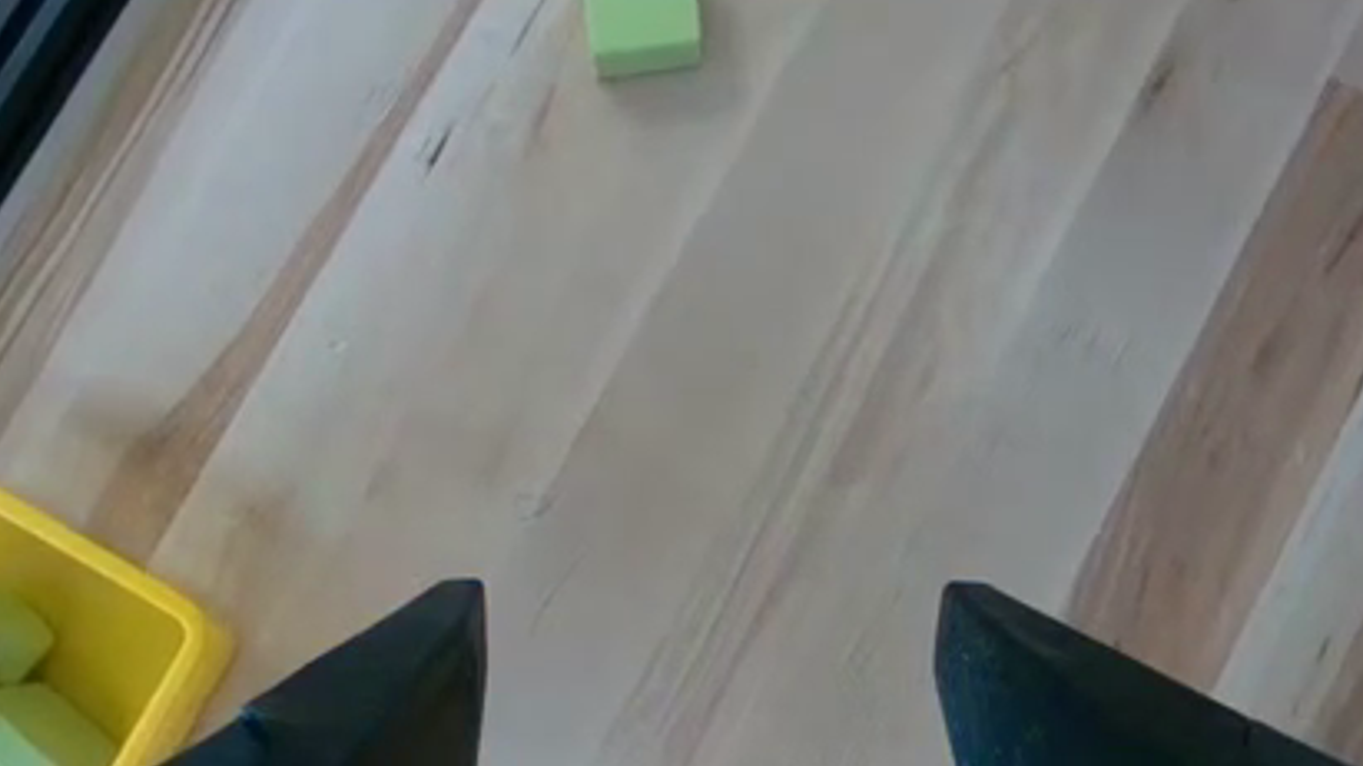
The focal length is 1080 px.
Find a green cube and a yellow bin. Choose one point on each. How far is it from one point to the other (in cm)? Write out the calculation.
Green cube: at (638, 14), depth ≈ 29.8 cm
Yellow bin: at (61, 591), depth ≈ 29.8 cm
Gap across the image ≈ 22.7 cm
Depth gap = 29.8 - 29.8 = 0.0 cm
Distance = sqrt(gap across the image^2 + depth gap^2) = sqrt(22.7^2 + 0.0^2) = 22.7 cm
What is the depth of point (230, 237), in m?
0.312
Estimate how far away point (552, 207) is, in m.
0.308
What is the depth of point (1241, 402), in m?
0.289
